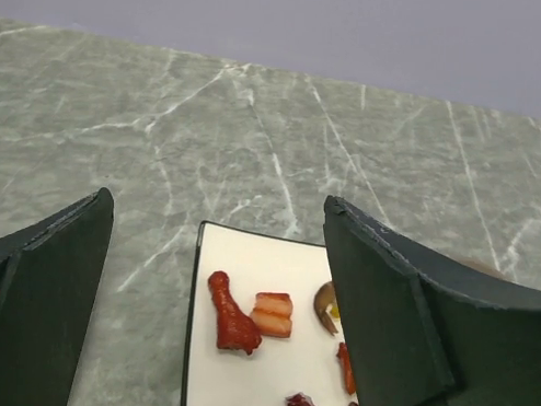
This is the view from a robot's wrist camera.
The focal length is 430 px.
Which way is the plate near (257, 270) from the gripper, left or right?
Options: left | right
-> right
does the food near (233, 315) fall within 10 cm of gripper tips
Options: No | Yes
-> No
Compute the distance along the gripper's forward axis from the finger tips to the plate near (257, 270).
Options: 6.9 cm | 3.3 cm | 2.3 cm | 4.8 cm
-> 6.9 cm
